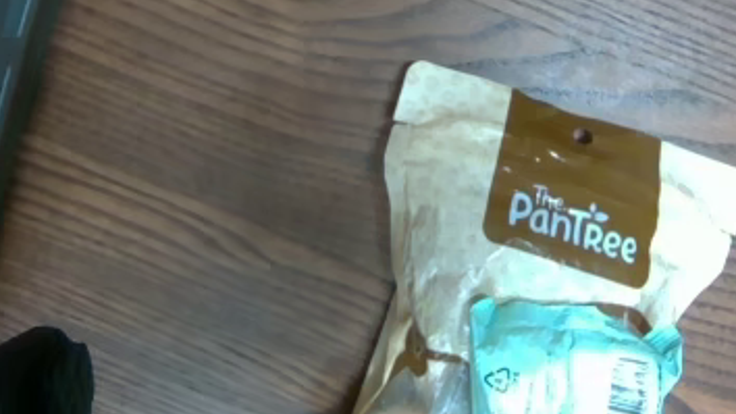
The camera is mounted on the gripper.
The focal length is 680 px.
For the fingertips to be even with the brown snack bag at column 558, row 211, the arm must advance 14.8 cm.
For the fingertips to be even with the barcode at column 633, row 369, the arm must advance 10.6 cm.
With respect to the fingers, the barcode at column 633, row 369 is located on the right.
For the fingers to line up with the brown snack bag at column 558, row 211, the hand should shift 5.9 cm to the right.
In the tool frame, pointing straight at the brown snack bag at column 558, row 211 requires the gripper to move down.
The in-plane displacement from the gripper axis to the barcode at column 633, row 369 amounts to 8.1 cm to the right and 10.8 cm down.
